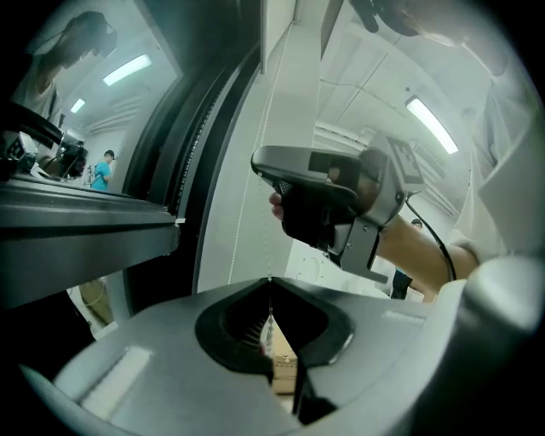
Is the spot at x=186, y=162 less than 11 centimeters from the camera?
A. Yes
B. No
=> B
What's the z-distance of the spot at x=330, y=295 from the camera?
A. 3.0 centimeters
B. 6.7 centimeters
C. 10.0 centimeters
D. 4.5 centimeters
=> B
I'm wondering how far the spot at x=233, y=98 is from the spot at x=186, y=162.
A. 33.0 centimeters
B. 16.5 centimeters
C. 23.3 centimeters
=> C
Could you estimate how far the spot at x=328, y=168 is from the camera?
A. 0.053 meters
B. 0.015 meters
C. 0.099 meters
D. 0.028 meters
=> C
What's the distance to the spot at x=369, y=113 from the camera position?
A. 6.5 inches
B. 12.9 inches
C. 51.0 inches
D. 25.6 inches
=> C
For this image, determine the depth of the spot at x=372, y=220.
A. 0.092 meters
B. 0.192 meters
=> A
